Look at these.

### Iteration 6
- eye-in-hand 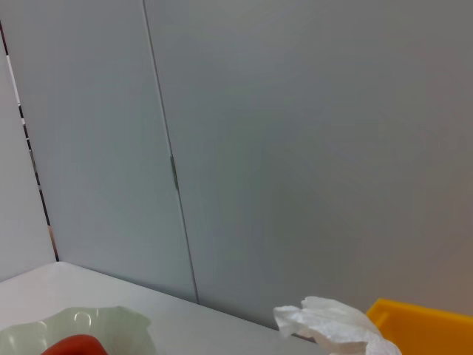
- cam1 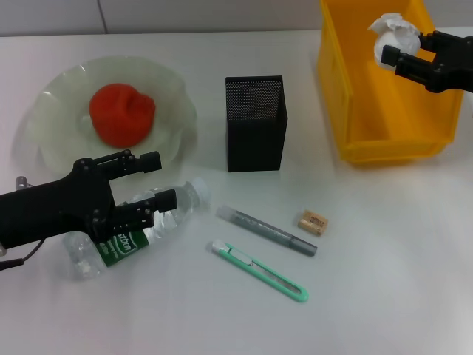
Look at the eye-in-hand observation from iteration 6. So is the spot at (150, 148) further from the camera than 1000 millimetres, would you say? No.

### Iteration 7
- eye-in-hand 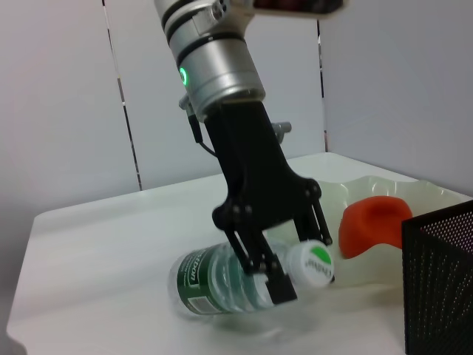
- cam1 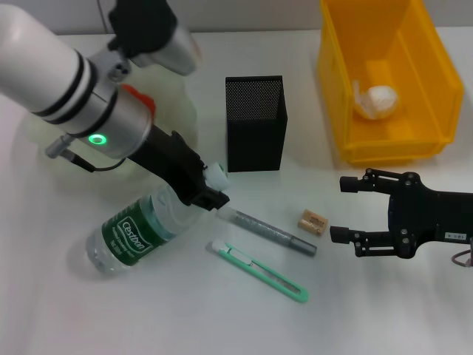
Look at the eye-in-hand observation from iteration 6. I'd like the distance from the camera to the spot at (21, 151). 851 millimetres.
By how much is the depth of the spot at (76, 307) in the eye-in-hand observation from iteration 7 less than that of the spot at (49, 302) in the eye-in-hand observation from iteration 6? 245 millimetres.
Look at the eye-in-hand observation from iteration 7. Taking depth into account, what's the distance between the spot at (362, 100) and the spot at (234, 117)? 569 millimetres.
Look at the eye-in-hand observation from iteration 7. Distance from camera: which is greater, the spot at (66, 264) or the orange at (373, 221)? The spot at (66, 264).
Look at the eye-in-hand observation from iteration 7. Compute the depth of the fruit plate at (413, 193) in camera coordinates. 539 millimetres.
